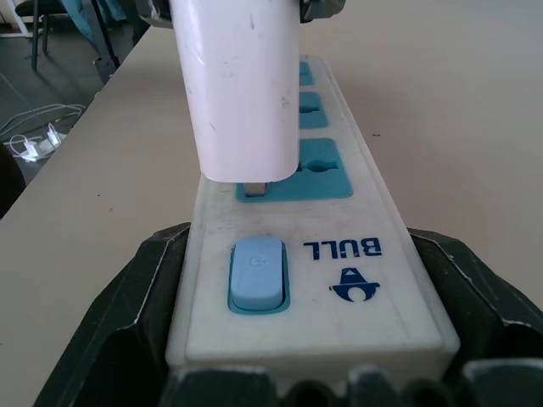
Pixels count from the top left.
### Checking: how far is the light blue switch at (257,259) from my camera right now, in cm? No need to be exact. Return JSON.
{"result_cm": 7}

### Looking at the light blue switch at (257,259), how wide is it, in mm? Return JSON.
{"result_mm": 11}

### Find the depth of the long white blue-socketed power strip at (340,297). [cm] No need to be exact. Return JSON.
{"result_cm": 7}

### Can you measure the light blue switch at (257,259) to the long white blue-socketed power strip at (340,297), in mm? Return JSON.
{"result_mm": 19}

